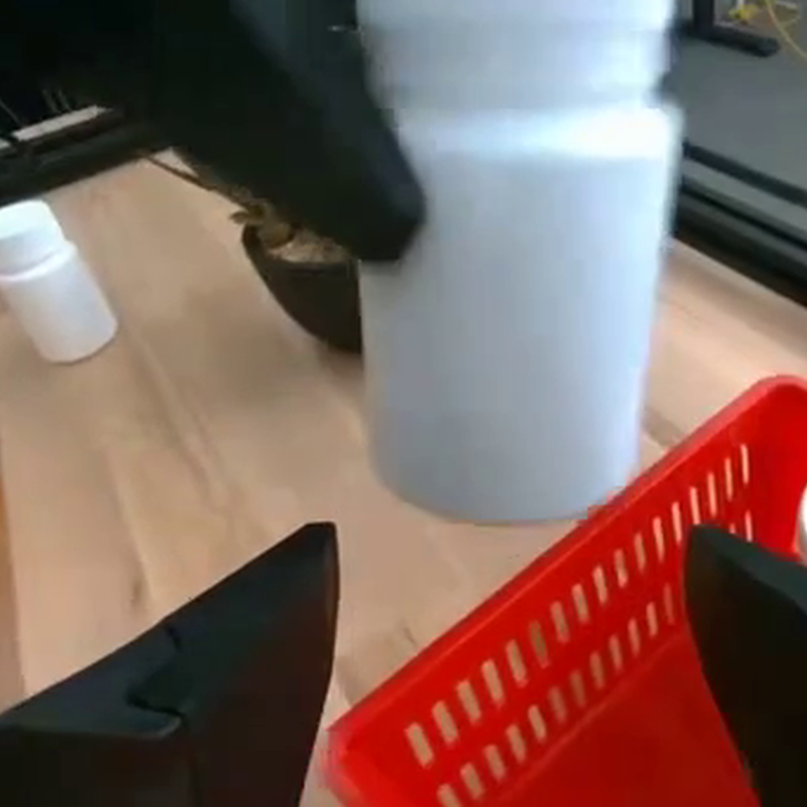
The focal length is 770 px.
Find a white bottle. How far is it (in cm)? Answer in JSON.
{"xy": [517, 76], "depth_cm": 7.6}
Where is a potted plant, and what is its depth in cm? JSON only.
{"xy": [303, 265], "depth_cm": 29.6}
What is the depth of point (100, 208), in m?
0.52
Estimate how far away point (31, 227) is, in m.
0.34
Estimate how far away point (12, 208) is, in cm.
35.5
